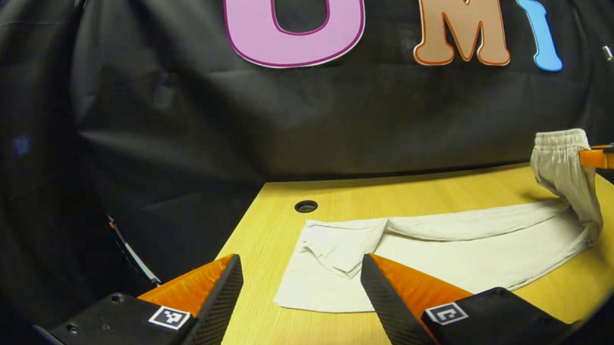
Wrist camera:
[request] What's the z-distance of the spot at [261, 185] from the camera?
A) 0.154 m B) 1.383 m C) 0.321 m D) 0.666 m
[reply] D
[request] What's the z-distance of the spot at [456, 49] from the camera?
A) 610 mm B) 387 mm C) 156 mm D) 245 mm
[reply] B
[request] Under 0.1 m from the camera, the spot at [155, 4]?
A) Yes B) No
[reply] B
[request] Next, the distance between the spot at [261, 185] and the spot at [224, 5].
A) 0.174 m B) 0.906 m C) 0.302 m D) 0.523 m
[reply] D
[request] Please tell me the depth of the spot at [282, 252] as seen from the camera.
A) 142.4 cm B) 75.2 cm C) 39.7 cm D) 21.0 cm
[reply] C
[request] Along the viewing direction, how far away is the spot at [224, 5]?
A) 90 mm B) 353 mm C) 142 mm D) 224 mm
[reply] B
